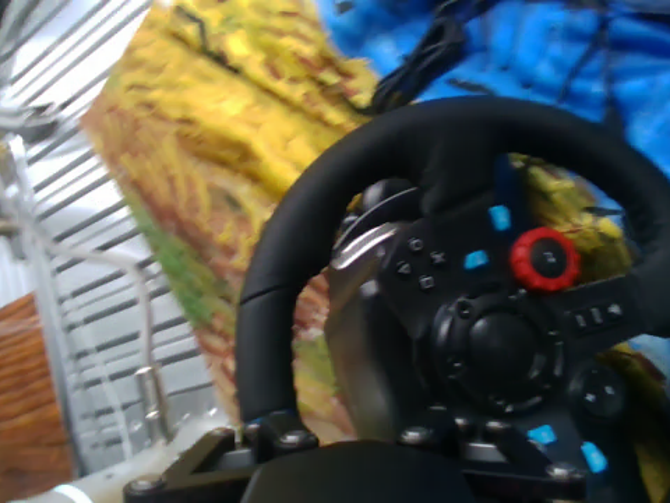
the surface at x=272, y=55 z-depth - 60.2 centimeters.
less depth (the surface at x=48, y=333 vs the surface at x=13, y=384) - The surface at x=48, y=333.
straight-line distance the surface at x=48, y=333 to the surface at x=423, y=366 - 71.9 centimeters.
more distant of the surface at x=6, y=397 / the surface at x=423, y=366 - The surface at x=6, y=397.
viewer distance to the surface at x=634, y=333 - 33.4 centimeters.
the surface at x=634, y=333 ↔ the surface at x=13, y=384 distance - 105.9 centimeters.
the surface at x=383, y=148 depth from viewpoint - 32.6 centimeters.
